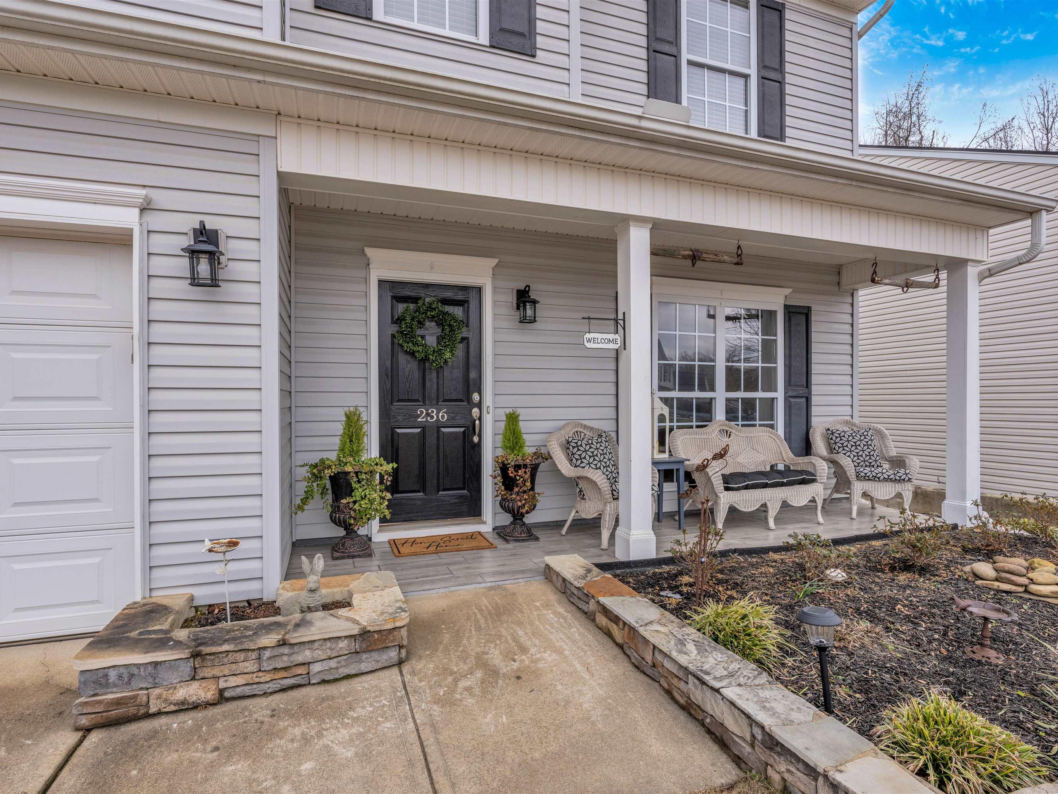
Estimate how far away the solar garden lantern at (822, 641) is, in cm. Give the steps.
Endpoints: (801, 609), (832, 712)
True size ≈ 38.8 cm
Apparent size = √((832 - 801)² + (712 - 609)²) = 108 px
Focal length ≈ 530 px
Distance from the camera = focal length × true size / apparent size = 530 × 38.8 / 108 = 190.4 cm
